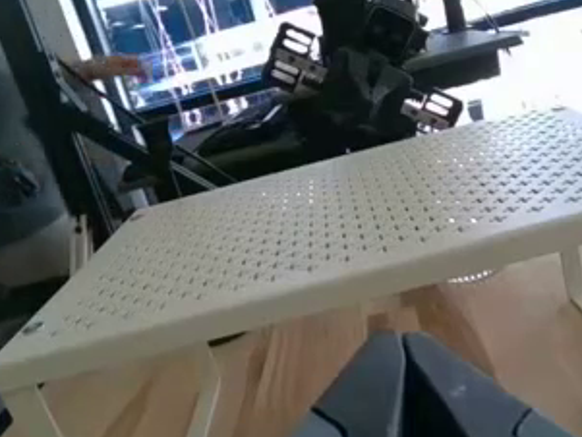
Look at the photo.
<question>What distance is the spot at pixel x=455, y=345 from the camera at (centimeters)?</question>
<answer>45.7 cm.</answer>
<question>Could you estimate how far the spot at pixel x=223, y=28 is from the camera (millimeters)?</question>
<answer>3554 mm.</answer>
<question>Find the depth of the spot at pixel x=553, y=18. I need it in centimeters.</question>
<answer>319.6 cm.</answer>
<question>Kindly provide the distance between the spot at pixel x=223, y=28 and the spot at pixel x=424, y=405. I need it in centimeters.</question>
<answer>365.4 cm.</answer>
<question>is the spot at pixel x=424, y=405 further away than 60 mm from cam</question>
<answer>Yes.</answer>
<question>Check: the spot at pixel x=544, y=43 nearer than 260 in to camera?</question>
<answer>Yes.</answer>
